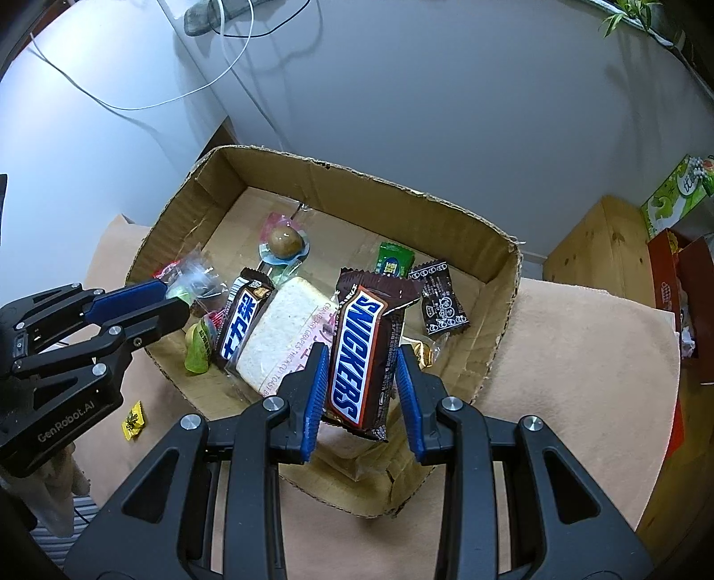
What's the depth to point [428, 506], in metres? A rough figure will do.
0.14 m
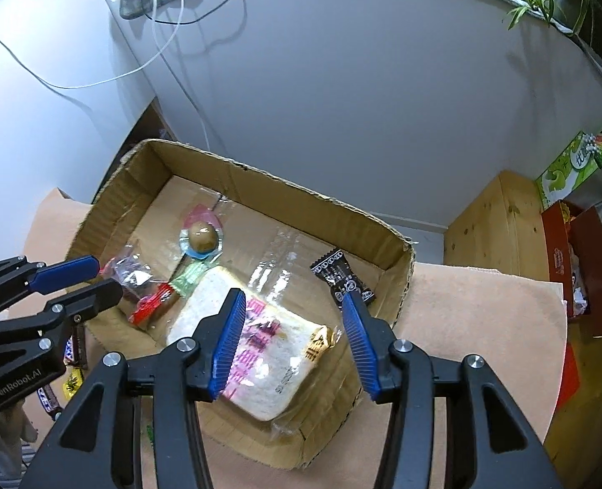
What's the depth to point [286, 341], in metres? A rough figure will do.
0.16 m
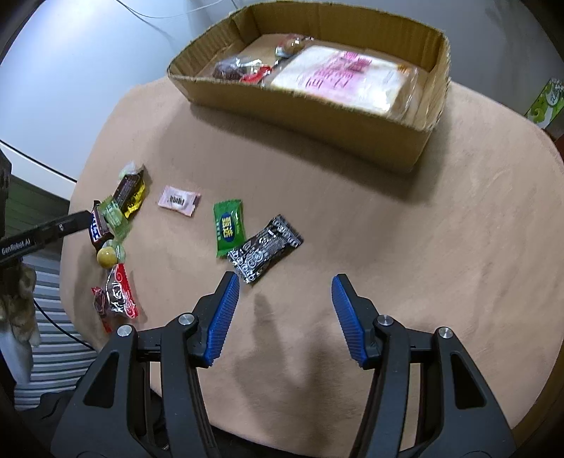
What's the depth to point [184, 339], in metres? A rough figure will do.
0.06 m
